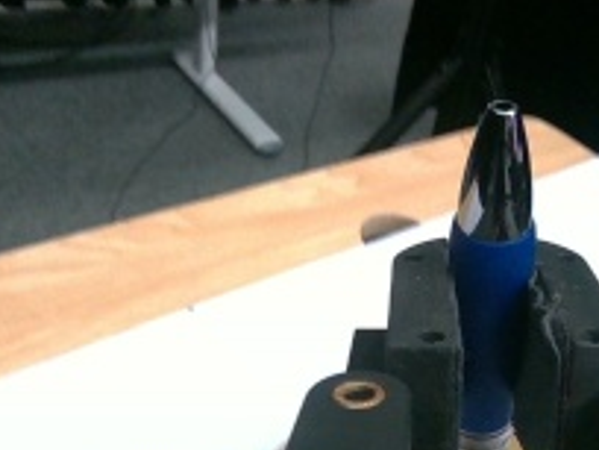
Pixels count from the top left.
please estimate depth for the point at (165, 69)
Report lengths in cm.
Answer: 184.8 cm.
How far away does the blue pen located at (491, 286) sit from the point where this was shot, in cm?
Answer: 8.7 cm.
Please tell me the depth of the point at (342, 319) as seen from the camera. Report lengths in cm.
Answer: 32.4 cm.
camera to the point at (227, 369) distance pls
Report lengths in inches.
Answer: 11.5 in.
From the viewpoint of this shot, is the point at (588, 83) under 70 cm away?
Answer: No.
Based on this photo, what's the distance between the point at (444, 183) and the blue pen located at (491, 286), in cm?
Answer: 39.3 cm.
